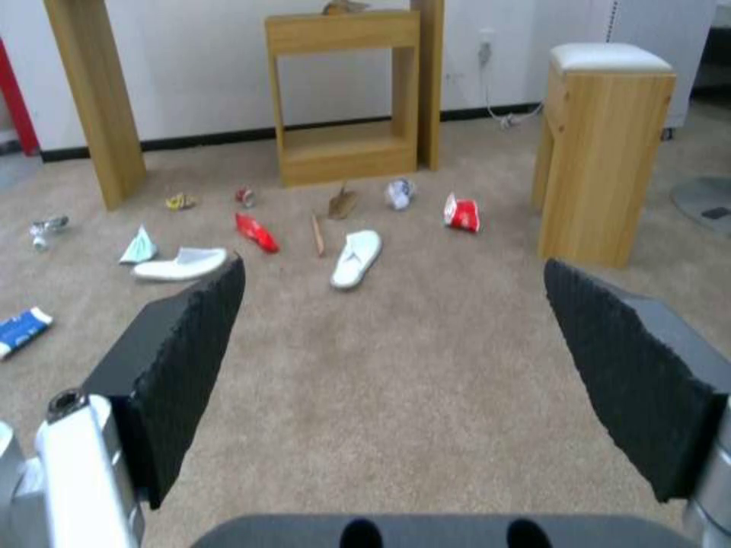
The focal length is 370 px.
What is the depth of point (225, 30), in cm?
183.5
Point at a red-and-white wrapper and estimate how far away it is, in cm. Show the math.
Pixel: (461, 211)
Opposite edges: (445, 208), (479, 218)
Size in the image = sqrt((479 - 445)**2 + (218 - 208)**2) = 35 px
Physical size ~ 11.6 cm
Depth = focal length * physical size / size in the image = 370 * 11.6 / 35 = 122.6 cm
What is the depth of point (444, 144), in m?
1.869
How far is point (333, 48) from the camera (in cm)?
137.3
